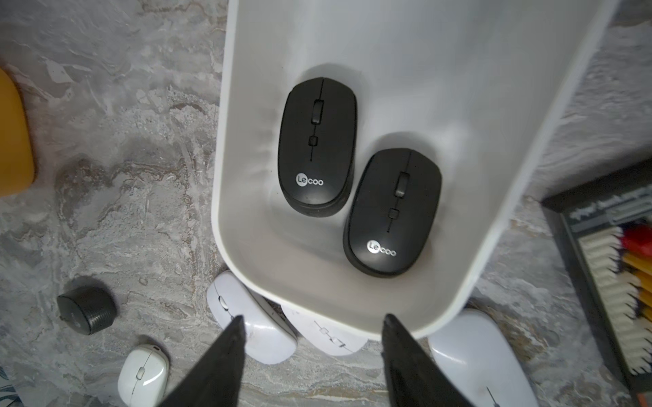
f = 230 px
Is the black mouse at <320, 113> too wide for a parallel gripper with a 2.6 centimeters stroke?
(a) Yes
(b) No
a
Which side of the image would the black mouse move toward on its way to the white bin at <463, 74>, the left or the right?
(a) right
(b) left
a
